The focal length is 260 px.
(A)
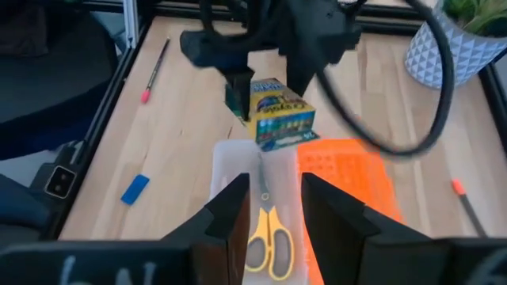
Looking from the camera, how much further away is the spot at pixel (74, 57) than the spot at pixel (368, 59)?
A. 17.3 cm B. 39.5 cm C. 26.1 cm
C.
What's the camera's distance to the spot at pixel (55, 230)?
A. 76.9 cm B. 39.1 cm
B.
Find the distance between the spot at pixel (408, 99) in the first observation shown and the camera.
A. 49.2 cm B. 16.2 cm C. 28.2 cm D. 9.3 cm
A.
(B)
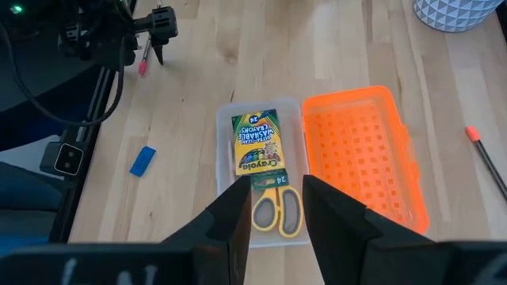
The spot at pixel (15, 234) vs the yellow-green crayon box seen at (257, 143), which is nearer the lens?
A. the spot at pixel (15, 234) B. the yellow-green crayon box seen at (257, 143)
B.
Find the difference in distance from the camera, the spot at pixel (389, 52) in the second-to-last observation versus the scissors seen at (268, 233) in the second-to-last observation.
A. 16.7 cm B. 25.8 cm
A.
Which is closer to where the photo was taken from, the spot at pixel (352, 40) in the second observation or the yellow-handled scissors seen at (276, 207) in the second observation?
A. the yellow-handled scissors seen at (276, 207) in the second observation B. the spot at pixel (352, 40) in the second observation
A.
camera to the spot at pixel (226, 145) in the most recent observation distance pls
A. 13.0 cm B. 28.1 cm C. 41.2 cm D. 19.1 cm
C.
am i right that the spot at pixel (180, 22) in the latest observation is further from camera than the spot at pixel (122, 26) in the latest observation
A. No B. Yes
B.
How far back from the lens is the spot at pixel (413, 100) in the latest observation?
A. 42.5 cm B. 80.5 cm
A.
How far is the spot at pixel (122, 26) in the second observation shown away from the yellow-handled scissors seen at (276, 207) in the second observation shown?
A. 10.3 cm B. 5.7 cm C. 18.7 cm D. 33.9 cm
D.
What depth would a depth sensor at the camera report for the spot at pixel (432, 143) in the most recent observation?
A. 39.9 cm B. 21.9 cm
A.
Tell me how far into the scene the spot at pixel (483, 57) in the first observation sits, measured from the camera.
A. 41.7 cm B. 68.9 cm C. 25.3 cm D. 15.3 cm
A.
